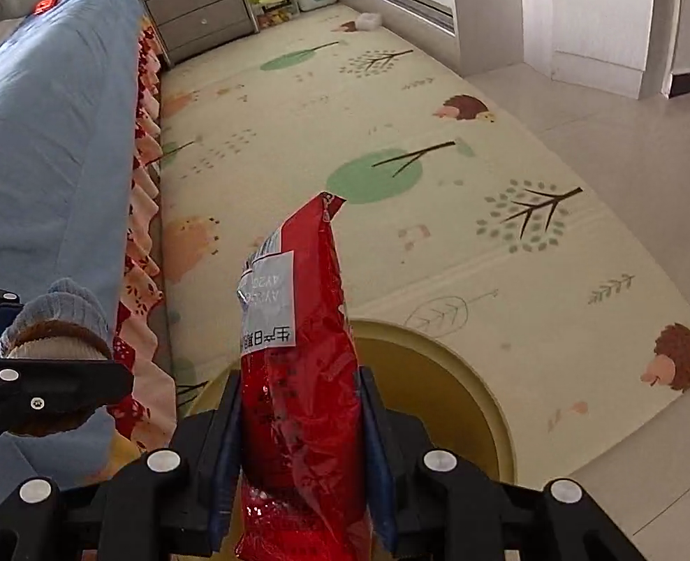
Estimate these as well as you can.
depth check: the bin at pixel (497, 434) vs the red snack packet at pixel (305, 420), which is farther
[A] the bin
[B] the red snack packet
[A] the bin
depth check: the play mat at pixel (508, 197) vs the nightstand at pixel (200, 8), which is farther
[A] the play mat
[B] the nightstand
[B] the nightstand
depth check: the spot at (367, 184) vs the bed at pixel (19, 155), which is farther
[A] the bed at pixel (19, 155)
[B] the spot at (367, 184)
[B] the spot at (367, 184)
depth check: the spot at (271, 424) vs the spot at (341, 79), which is farther
[A] the spot at (271, 424)
[B] the spot at (341, 79)
[B] the spot at (341, 79)
depth check: the spot at (129, 182) vs the spot at (44, 216), which is farther
[A] the spot at (129, 182)
[B] the spot at (44, 216)
[A] the spot at (129, 182)
